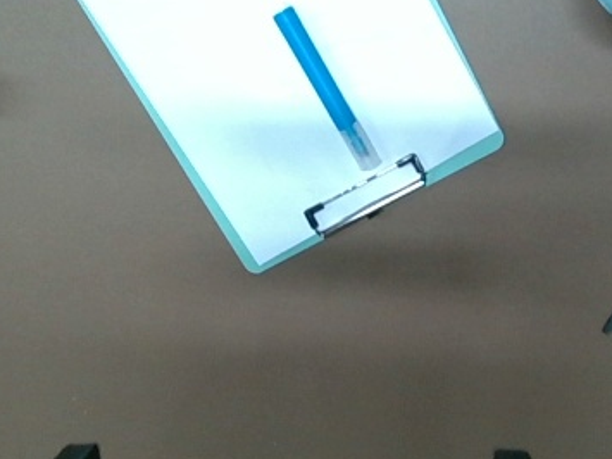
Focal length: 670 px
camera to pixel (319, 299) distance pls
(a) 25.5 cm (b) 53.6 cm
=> (b) 53.6 cm
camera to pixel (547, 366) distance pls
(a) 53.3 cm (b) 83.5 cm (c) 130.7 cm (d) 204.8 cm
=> (a) 53.3 cm
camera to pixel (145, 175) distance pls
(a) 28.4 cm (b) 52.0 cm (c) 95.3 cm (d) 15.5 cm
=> (b) 52.0 cm
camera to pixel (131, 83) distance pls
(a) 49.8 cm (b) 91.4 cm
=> (a) 49.8 cm
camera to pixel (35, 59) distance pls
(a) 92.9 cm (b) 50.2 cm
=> (b) 50.2 cm
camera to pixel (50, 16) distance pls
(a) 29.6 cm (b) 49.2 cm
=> (b) 49.2 cm
